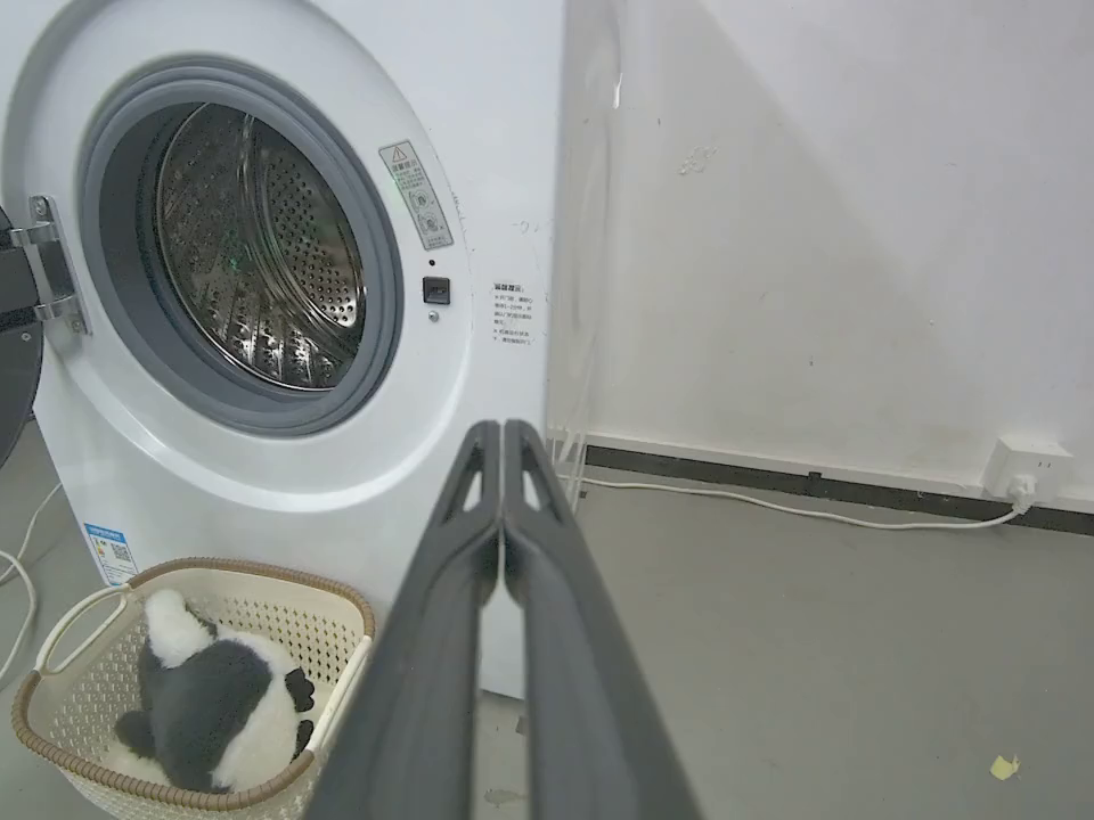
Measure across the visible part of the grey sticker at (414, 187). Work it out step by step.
Real size: about 8.1 cm
Endpoints: (394, 145), (442, 247)
Size in pixels = sqrt((442 - 394)^2 + (247 - 145)^2) = 113 px
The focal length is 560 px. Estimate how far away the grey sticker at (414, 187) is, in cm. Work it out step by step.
Distance from the camera = focal length * real size / size in pixels = 560 * 8.1 / 113 = 40.1 cm
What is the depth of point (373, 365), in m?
0.50
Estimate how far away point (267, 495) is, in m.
0.60
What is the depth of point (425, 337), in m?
0.47
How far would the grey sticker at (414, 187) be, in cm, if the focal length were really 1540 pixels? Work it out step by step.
Distance from the camera = focal length * real size / size in pixels = 1540 * 8.1 / 113 = 110.4 cm
